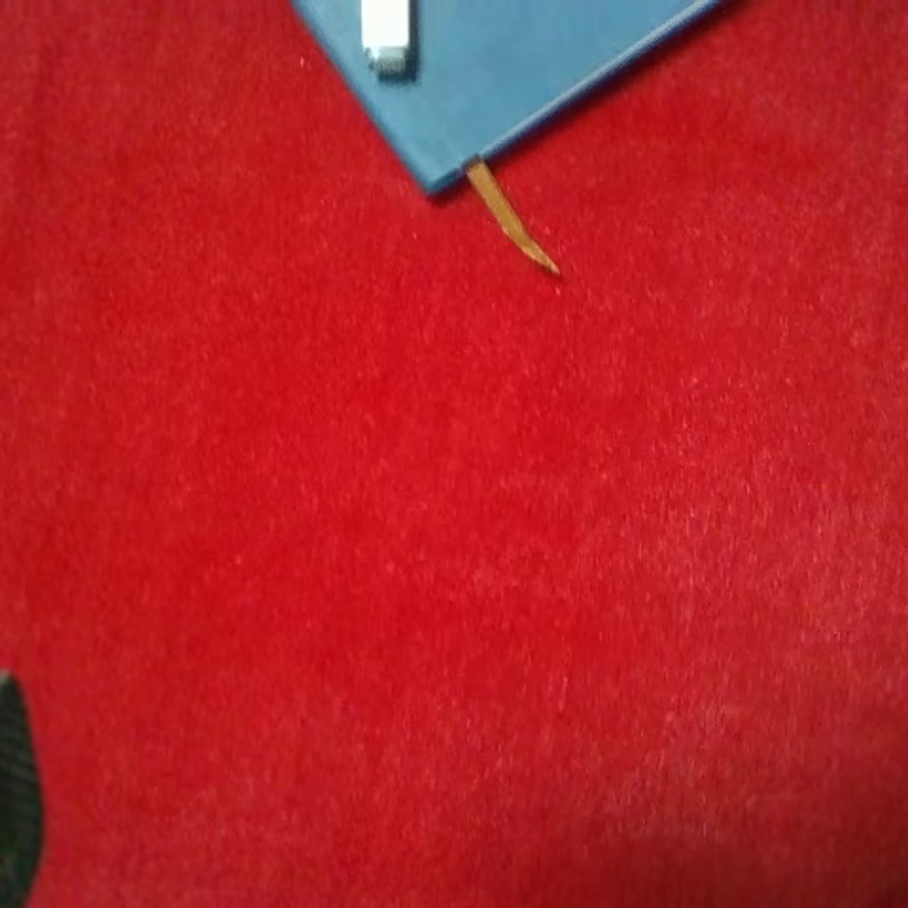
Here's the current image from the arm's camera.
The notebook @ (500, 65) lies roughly 28 centimeters from the fingertips.
